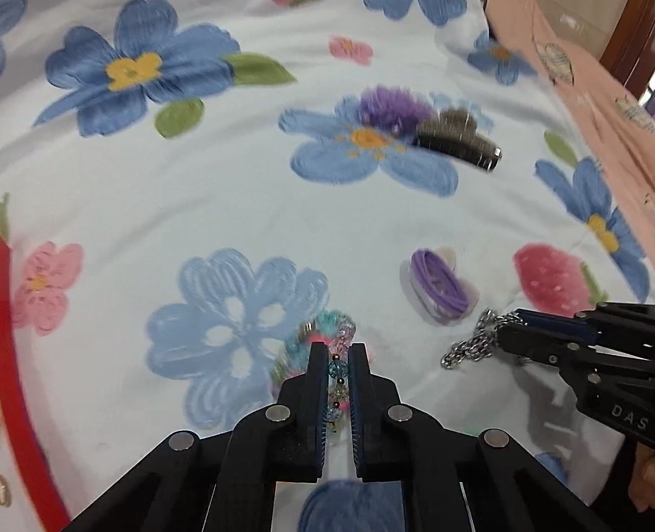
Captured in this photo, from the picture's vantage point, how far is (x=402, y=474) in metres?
0.064

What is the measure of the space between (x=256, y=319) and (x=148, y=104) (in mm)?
265

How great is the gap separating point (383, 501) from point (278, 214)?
0.587 ft

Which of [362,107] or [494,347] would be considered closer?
[494,347]

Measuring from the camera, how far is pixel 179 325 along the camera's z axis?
15.8cm

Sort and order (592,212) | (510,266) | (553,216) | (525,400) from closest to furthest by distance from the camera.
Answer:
1. (525,400)
2. (510,266)
3. (553,216)
4. (592,212)

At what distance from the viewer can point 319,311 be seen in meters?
0.175

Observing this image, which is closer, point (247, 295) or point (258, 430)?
point (258, 430)

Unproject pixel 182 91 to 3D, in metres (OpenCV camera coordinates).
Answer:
(-0.158, -0.190, 0.277)

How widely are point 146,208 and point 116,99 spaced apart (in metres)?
0.180

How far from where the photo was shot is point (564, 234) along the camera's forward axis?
0.246 m

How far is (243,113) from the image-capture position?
26.8 centimetres

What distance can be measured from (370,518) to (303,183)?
0.699ft

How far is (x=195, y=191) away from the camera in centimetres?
20.8

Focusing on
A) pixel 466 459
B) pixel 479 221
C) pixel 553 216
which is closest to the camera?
pixel 466 459

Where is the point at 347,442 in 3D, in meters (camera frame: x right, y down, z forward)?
(0.009, 0.084, 0.134)

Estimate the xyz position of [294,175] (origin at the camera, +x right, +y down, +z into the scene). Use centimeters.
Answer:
(-2.5, -6.9, 23.0)

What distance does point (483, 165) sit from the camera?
0.270m

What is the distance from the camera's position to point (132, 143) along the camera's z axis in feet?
0.739

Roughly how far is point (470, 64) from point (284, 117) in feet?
1.257

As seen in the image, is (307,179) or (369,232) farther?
(307,179)

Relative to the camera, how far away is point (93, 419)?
0.119m

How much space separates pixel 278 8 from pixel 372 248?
437mm
